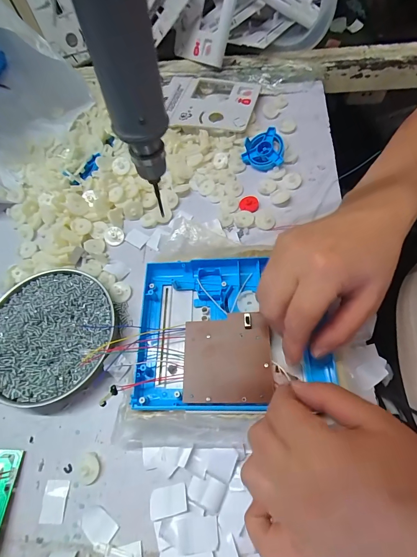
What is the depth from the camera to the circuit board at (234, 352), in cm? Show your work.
Edges: (183, 361), (272, 361)
True size across the line of sight ≈ 7.5 cm
Size in the image = 272 - 183 = 89 px
Focal length ≈ 300 px
Distance = focal length · true size / size in the image = 300 · 7.5 / 89 = 25.3 cm
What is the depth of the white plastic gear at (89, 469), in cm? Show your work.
Edges: (89, 452), (89, 485)
True size across the line of sight ≈ 2.8 cm
Size in the image = 485 - 452 = 33 px
Distance = focal length · true size / size in the image = 300 · 2.8 / 33 = 25.5 cm
